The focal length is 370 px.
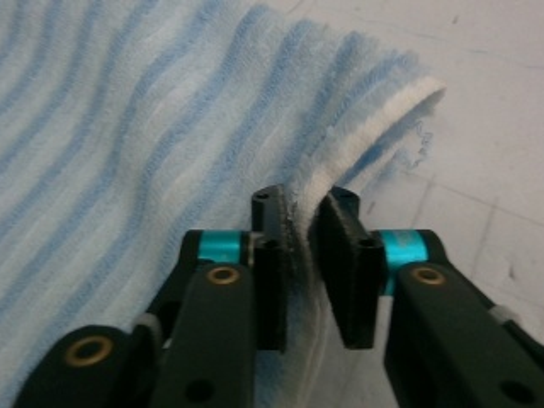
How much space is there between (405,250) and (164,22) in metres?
0.12

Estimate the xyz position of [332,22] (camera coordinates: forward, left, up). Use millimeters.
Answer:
(148, -24, 72)

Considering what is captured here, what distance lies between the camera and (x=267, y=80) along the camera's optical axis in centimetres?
11.5

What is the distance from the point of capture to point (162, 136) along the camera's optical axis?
0.11m

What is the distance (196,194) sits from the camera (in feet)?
0.33

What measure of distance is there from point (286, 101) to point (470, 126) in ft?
0.21

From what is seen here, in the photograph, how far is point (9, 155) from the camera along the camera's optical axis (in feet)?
0.43

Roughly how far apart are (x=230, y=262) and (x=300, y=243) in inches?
1.04

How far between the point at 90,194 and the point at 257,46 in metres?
0.07

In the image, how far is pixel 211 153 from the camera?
0.11 meters

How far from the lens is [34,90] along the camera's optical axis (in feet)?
0.48

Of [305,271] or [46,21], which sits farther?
[46,21]

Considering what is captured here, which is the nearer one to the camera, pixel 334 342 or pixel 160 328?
pixel 160 328

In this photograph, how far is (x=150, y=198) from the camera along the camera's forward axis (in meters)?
0.10

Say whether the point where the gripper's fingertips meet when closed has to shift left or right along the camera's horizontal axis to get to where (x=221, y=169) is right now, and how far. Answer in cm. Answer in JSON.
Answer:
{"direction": "left", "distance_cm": 2.0}

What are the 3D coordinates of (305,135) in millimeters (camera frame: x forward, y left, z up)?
(102, -9, 19)

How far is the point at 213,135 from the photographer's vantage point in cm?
11.2

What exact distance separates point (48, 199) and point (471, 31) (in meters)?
0.17

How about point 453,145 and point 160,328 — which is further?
point 453,145

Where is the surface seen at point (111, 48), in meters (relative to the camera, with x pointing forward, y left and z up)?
(0.144, 0.064, 0.062)

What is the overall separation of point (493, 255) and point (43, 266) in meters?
0.14

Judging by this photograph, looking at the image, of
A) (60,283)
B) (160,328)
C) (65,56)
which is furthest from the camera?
(65,56)

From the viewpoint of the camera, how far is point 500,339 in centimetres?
5.4

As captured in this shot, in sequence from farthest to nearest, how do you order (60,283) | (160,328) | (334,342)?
(60,283) > (334,342) > (160,328)

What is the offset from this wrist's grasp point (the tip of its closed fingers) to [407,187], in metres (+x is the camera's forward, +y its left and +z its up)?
(0.004, -0.036, 0.011)

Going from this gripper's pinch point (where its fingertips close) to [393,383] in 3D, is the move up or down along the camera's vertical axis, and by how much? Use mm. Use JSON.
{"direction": "down", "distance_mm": 27}

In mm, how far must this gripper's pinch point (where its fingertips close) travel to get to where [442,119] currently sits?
64
